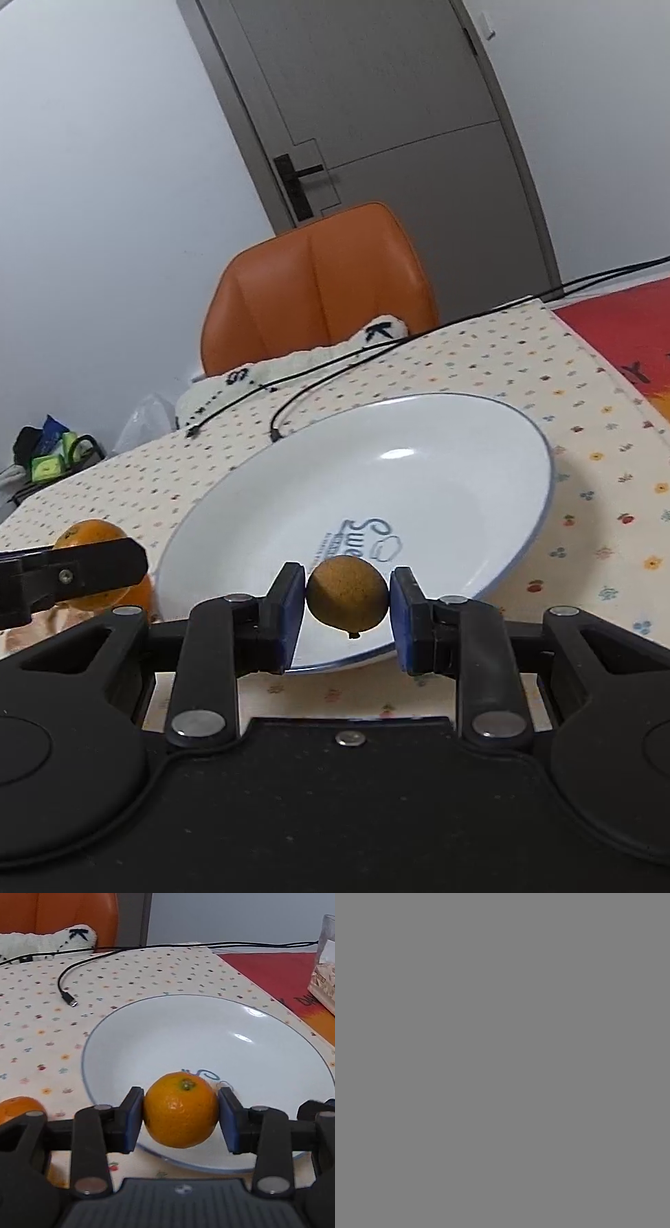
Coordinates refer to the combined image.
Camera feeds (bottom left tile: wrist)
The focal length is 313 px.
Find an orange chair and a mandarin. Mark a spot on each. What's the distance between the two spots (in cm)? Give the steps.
Orange chair: at (36, 896), depth ~ 72.9 cm
Mandarin: at (181, 1109), depth ~ 12.7 cm
Offset in the image plane ~ 54.5 cm
Depth offset = 72.9 - 12.7 = 60.2 cm
Straight-line distance = sqrt(offset in the image plane**2 + depth offset**2) = sqrt(54.5**2 + 60.2**2) = 81.2 cm
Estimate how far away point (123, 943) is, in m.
1.820
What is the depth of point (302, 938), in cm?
93.4
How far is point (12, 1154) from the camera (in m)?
0.065
